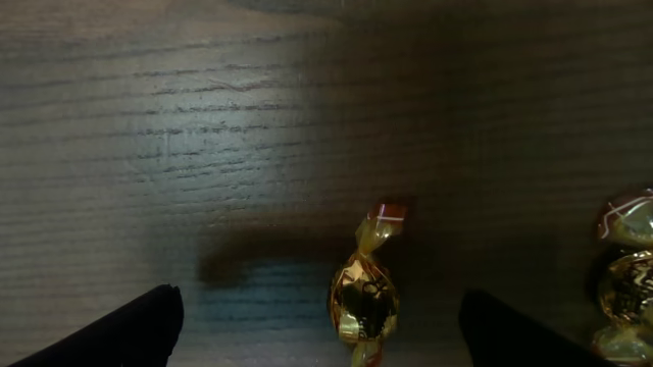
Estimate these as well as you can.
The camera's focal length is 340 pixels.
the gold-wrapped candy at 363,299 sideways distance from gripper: Right 11mm
